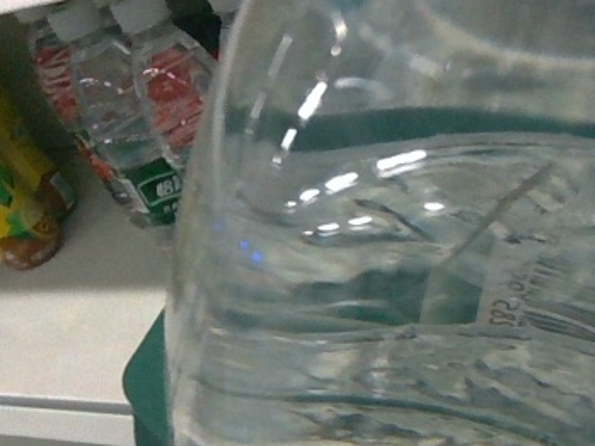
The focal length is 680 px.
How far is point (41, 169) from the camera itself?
70.0 centimetres

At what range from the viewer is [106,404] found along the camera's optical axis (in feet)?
1.621

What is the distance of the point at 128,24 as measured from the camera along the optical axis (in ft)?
1.404

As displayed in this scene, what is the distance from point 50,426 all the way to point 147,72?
0.278 metres

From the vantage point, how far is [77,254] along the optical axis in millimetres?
671

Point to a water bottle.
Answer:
(527,324)

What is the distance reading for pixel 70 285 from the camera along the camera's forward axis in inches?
24.95

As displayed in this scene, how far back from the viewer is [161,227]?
1.764 ft

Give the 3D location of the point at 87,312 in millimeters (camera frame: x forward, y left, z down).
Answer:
(590, 175, 76)

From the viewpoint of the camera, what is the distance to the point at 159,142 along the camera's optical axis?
469 mm

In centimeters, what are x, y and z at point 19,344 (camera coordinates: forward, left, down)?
(59.1, 23.1, 10.3)

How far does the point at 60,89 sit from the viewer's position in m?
0.580
